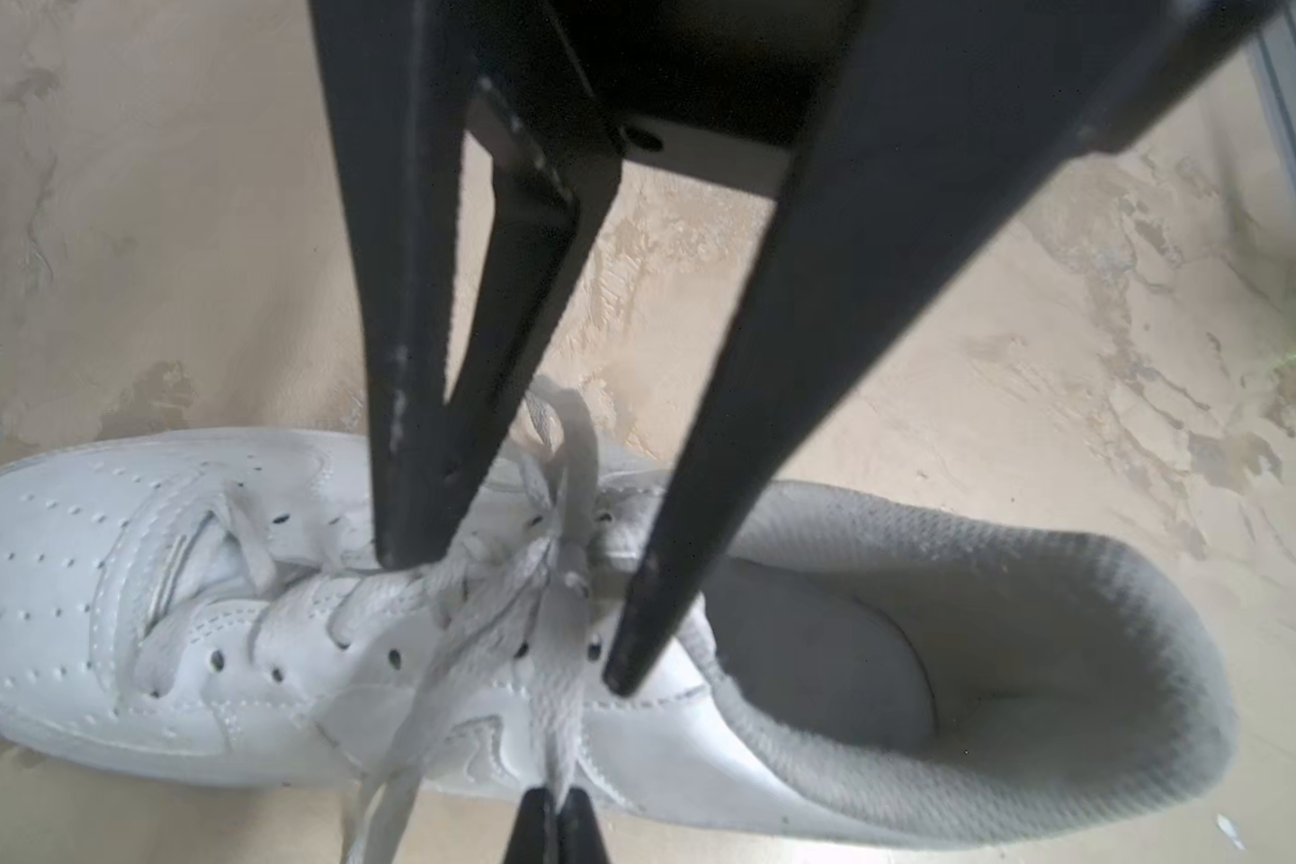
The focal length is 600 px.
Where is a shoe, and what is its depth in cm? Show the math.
Pixel: (308, 673)
Opposite edges: (23, 743), (1156, 571)
Span in pixels = sqrt((1156 - 23)^2 + (743 - 571)^2) = 1146 px
True span: about 24.5 cm
Distance = focal length * true span / span in pixels = 600 * 24.5 / 1146 = 12.8 cm
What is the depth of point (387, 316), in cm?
7.3
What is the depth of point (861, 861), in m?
0.193
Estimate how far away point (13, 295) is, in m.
0.226
